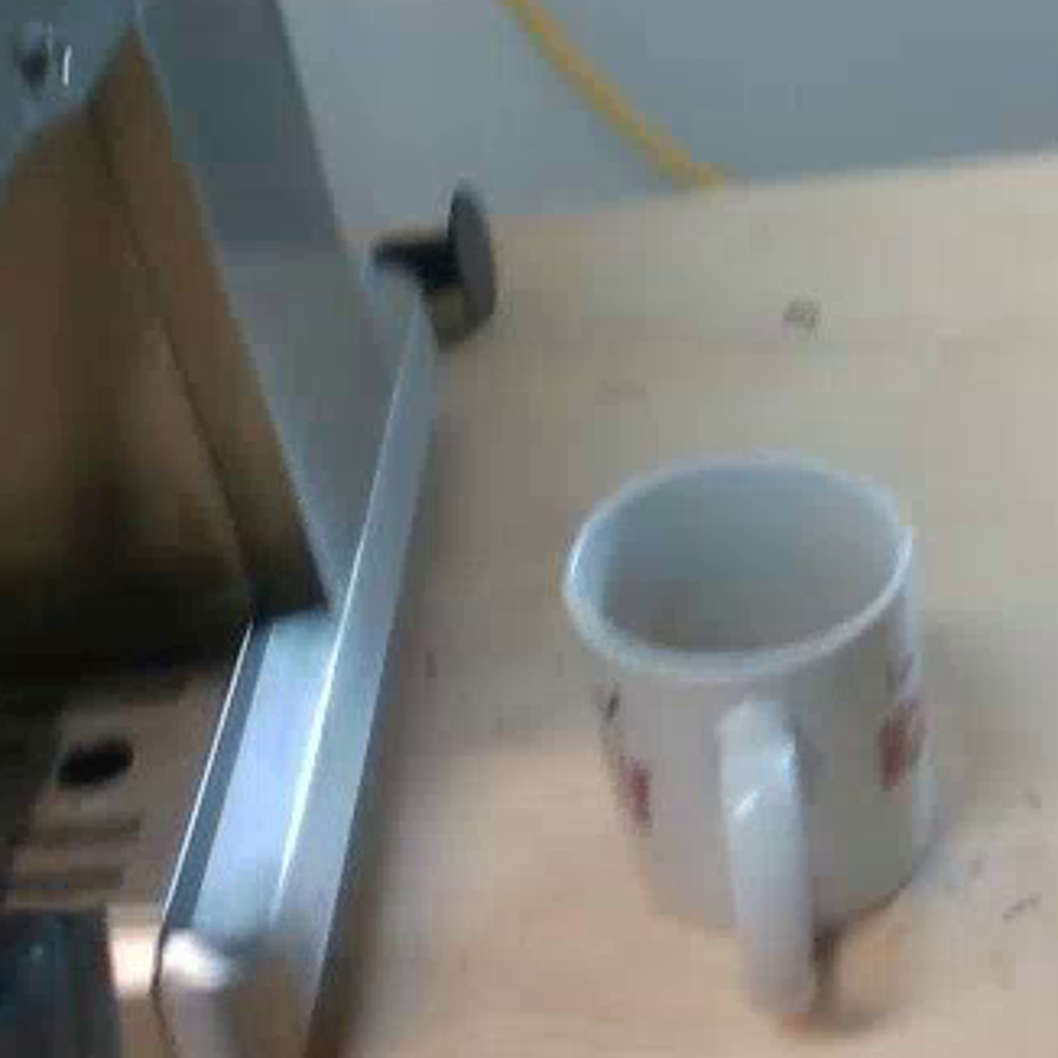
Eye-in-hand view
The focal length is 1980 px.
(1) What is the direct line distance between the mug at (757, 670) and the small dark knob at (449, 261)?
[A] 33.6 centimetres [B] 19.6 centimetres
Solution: [A]
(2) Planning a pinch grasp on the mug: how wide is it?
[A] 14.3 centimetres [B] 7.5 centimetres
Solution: [B]
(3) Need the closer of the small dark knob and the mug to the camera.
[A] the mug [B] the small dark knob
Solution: [A]
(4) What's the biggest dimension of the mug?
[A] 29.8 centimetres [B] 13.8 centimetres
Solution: [B]
